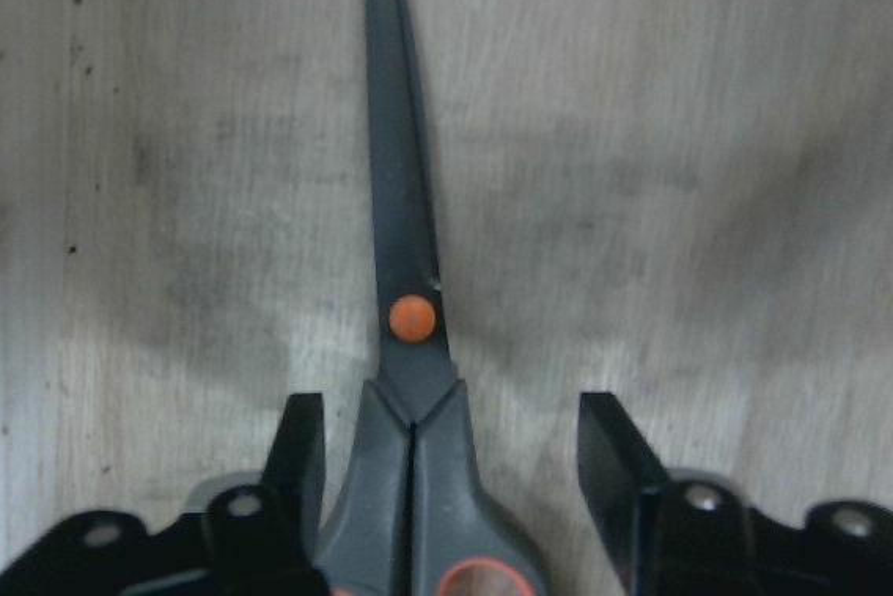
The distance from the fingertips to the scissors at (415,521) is 13 mm.
